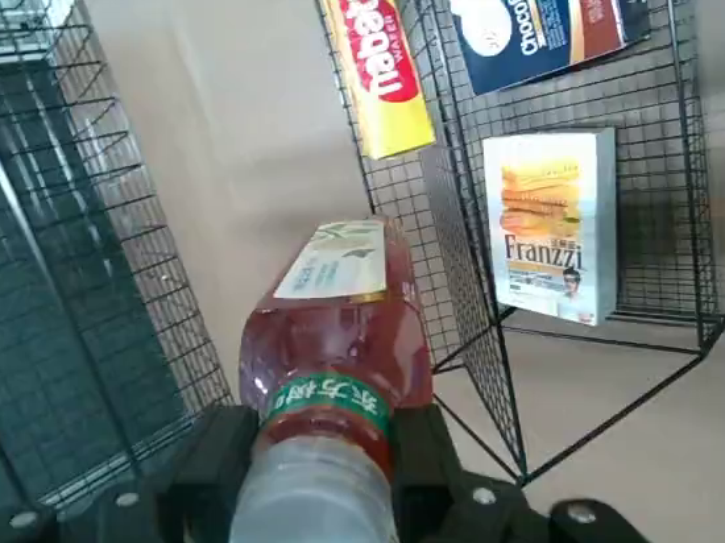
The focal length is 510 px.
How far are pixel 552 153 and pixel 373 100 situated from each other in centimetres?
18.4

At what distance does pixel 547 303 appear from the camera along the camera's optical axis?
448mm

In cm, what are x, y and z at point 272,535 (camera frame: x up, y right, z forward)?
(-5.7, -1.9, 10.9)

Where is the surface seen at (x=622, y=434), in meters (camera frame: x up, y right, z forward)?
(-0.160, 0.256, 0.503)

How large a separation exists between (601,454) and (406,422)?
1.598ft

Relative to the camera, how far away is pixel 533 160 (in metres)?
0.409

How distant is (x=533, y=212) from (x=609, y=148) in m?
0.075

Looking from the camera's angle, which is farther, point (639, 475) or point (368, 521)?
point (639, 475)

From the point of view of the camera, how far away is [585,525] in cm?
9.2

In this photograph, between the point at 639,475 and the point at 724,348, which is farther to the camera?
the point at 639,475

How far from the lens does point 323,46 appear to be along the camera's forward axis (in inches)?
23.68

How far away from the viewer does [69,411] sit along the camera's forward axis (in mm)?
1483

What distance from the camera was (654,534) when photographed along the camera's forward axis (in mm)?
519

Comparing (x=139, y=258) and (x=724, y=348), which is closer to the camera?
(x=724, y=348)

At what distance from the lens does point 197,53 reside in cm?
81.0

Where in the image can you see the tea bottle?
(338,319)

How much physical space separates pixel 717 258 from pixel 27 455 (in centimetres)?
166.7

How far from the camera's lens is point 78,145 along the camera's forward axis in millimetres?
1436
